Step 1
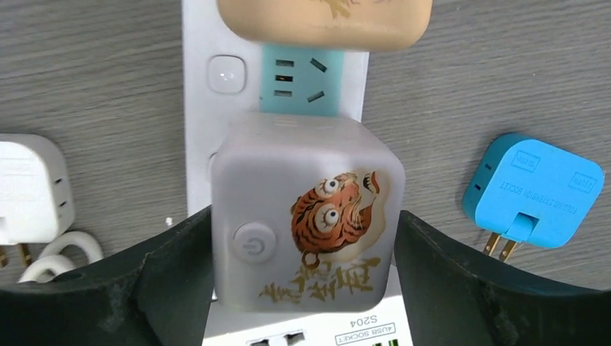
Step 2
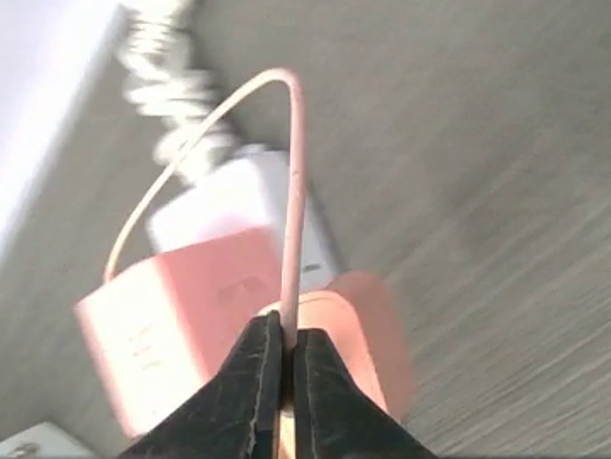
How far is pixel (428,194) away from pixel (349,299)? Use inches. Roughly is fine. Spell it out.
four inches
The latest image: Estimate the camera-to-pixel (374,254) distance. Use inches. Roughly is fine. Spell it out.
twelve inches
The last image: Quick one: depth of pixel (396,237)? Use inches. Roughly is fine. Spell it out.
eleven inches
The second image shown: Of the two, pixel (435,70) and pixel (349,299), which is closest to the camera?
pixel (349,299)
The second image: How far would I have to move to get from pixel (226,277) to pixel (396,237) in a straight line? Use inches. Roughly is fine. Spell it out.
three inches
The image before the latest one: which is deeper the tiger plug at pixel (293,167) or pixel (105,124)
pixel (105,124)
